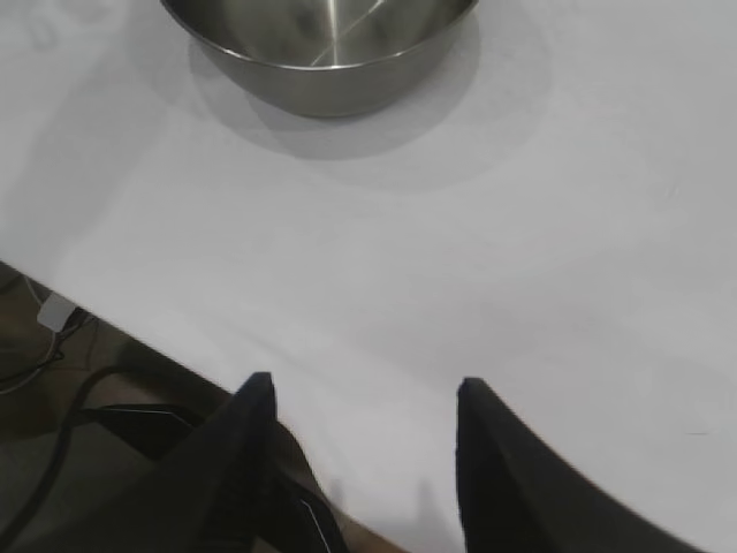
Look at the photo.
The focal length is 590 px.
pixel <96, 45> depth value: 35.8 cm.
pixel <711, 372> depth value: 27.5 cm.
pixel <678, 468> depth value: 25.7 cm.
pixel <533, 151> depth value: 32.7 cm.
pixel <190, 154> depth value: 32.5 cm.
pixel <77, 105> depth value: 33.9 cm.
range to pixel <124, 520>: 7.0 cm.
